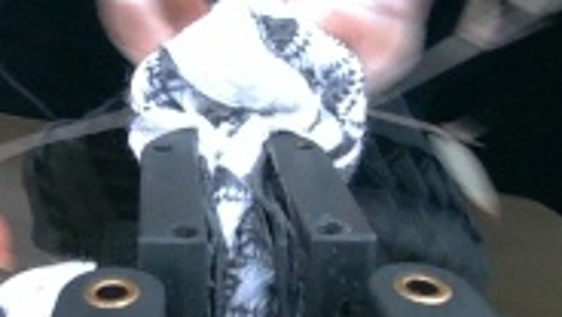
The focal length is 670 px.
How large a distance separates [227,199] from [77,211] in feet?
0.172

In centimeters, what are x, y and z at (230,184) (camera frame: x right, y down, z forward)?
(-0.7, 0.4, 9.6)

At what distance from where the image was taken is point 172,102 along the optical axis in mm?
98

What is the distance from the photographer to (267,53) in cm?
9.3

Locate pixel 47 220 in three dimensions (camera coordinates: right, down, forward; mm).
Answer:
(-52, 14, 142)

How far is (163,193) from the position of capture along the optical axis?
82mm

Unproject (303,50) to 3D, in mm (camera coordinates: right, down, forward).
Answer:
(3, -15, 94)

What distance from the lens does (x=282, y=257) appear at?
0.281 ft

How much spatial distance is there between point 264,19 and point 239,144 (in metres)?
0.018

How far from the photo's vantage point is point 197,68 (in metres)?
0.094

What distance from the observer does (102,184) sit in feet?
0.406

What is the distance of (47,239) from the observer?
14.6 centimetres

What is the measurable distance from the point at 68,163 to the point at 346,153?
2.29 inches

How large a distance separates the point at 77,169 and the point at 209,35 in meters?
0.049

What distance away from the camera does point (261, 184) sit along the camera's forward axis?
0.095m

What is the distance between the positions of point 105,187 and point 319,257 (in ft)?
0.201

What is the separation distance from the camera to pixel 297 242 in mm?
80
